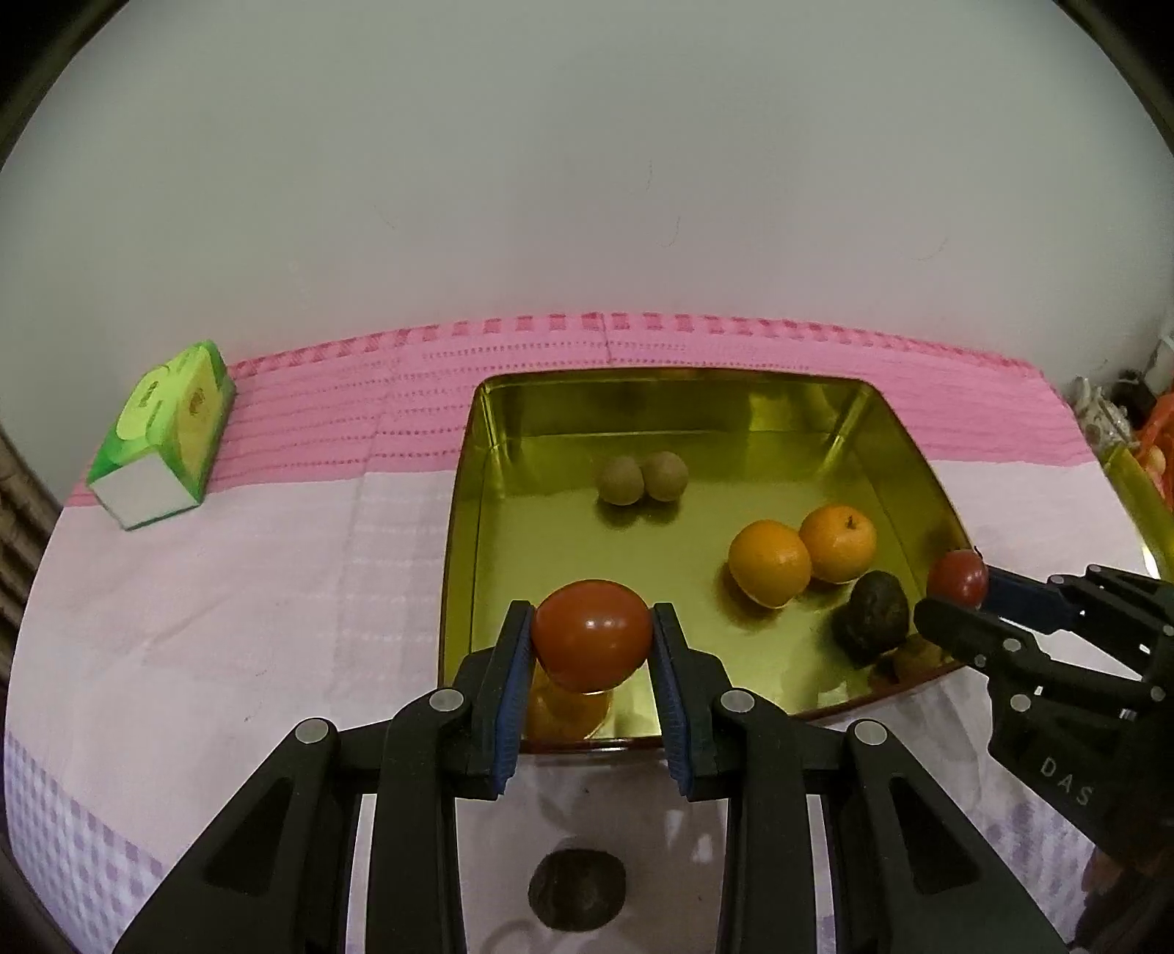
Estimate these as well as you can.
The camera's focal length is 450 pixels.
Edge to edge, how wide is the red tomato located at x=593, y=627?
Answer:
The true width of the red tomato located at x=593, y=627 is 2.8 centimetres.
Which is the more faraway one, the dark fruit located at x=870, y=624 or the red fruit located at x=960, y=577?
Answer:
Of the two, the dark fruit located at x=870, y=624 and the red fruit located at x=960, y=577, the farther is the dark fruit.
closer to camera: the red tomato located at x=593, y=627 or the orange located at x=768, y=555?
Answer:
Comparing how far the red tomato located at x=593, y=627 and the orange located at x=768, y=555 are from the camera, the nearer is the red tomato.
